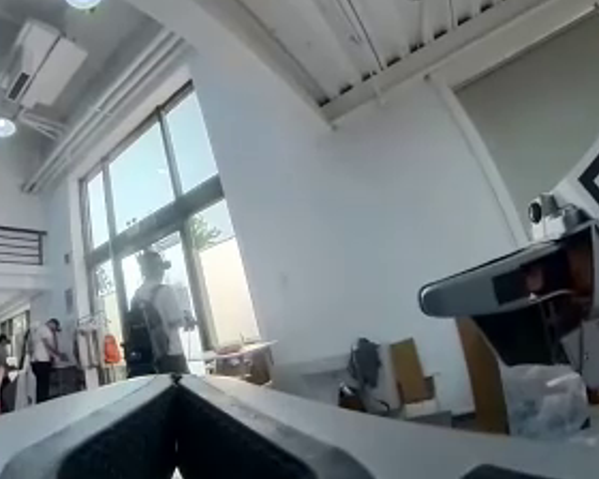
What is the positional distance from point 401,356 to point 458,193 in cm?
145.6

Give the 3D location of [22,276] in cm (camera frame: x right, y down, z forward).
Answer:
(-545.4, 88.9, 493.7)

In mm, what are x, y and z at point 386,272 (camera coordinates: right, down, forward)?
(785, 297, 3101)

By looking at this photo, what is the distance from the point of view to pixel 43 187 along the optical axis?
5866 millimetres

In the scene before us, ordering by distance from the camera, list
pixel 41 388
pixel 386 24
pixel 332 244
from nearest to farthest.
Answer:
pixel 386 24
pixel 332 244
pixel 41 388

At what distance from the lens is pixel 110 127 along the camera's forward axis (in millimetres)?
5017

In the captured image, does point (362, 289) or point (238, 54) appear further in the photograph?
point (362, 289)

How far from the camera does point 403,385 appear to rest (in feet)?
9.433

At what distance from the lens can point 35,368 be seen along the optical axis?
4.546 metres

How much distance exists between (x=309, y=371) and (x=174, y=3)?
122.14 inches

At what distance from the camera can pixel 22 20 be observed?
11.159 ft

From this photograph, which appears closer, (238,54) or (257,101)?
(238,54)

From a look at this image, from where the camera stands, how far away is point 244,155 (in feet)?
12.358

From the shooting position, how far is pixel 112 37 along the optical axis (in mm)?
4618

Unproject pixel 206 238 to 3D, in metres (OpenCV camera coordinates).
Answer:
(-1.241, -0.008, 4.321)

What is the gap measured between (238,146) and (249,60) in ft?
6.167

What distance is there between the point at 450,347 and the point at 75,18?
688.8 cm

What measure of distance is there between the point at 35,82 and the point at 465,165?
20.319ft

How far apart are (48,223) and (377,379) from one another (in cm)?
709.8

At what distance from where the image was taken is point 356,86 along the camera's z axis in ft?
10.415

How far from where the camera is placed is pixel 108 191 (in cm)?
536.0

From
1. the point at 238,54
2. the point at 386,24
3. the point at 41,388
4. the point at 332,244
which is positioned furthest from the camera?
the point at 41,388

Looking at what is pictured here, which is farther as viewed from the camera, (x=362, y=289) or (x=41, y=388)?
(x=41, y=388)
